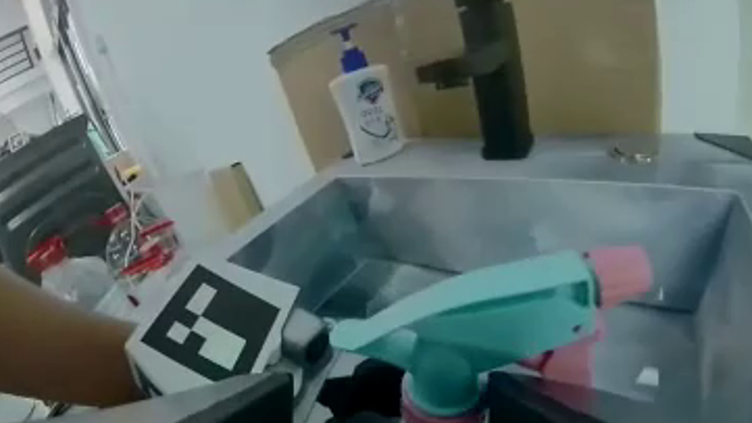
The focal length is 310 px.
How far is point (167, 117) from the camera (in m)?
1.05
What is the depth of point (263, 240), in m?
0.34
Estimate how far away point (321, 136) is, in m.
0.61
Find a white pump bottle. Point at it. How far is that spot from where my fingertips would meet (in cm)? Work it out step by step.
Where the fingertips would meet: at (371, 368), depth ≈ 10.7 cm
White pump bottle: at (365, 107), depth ≈ 37.7 cm
Forward = object depth - fingertip depth = 37.7 - 10.7 = 27.0 cm
Right of the fingertips ≈ -2.5 cm
Down from the fingertips ≈ -19.3 cm
Total distance = √(forward² + right² + down²) = √(27.0² + (-2.5)² + (-19.3)²) = 33.3 cm
